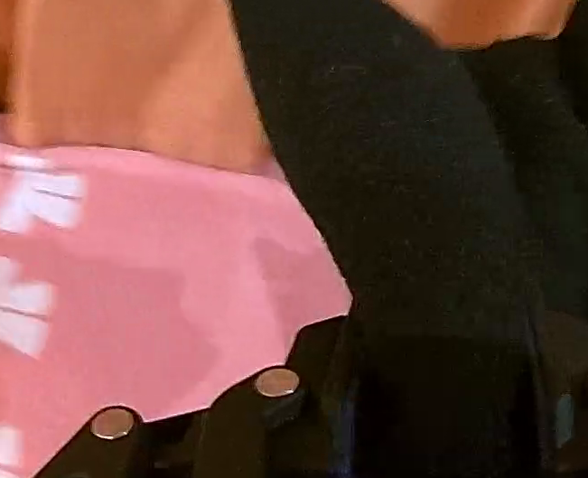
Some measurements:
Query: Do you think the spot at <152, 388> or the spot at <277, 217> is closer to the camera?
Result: The spot at <152, 388>.
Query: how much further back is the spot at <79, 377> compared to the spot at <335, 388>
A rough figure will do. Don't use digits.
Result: Thirty-five centimetres.
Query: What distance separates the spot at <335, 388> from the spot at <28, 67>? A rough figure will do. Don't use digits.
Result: Forty-nine centimetres.
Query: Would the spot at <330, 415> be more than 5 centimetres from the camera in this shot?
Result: Yes.
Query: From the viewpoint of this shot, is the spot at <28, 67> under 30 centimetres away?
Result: No.
